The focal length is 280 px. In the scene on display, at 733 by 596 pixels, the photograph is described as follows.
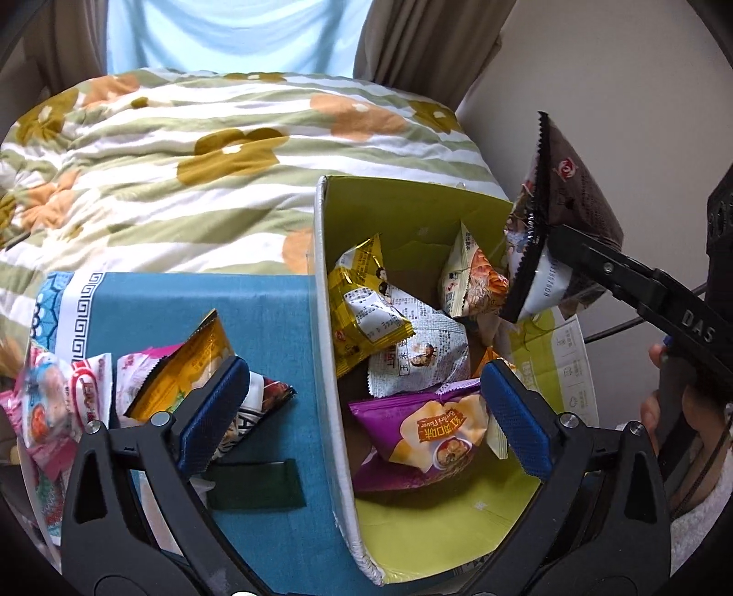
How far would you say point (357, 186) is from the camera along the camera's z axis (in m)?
0.232

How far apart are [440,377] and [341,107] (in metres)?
0.801

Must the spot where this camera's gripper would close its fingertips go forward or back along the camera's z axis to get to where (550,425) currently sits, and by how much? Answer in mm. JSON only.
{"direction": "back", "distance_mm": 64}

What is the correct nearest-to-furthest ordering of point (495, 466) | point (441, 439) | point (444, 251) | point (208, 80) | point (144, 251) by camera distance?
point (441, 439)
point (495, 466)
point (444, 251)
point (144, 251)
point (208, 80)

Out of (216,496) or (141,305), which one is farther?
(141,305)

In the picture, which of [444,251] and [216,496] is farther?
[444,251]

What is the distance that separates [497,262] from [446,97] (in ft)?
3.789

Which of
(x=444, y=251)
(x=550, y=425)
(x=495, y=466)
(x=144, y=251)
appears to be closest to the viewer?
(x=550, y=425)

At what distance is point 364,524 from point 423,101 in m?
1.316

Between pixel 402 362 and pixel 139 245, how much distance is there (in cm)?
54.1

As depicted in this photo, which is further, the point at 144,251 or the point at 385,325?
the point at 144,251

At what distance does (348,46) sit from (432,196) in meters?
1.179

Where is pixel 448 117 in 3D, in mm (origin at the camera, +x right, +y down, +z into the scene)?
(333, -671, 972)

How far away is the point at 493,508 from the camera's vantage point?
0.593 feet

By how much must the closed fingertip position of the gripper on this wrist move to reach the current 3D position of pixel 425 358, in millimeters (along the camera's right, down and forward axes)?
(48, 27, 91)

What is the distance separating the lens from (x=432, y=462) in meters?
0.172

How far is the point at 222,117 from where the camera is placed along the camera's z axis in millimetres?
628

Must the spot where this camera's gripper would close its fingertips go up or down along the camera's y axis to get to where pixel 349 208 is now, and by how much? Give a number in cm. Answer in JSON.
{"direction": "up", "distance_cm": 10.1}

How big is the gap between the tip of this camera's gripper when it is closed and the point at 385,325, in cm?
7.8

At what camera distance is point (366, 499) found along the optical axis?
20.5 centimetres

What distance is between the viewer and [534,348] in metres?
0.271

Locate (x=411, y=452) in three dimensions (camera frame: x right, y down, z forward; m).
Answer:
(0.032, 0.121, 0.174)

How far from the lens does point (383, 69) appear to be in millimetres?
932

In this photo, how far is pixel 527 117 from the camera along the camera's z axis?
0.754 metres

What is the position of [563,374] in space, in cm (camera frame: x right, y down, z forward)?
(20.7, 9.6, 23.1)

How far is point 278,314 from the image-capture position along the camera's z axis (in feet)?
0.953

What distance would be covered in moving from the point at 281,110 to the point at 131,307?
697mm
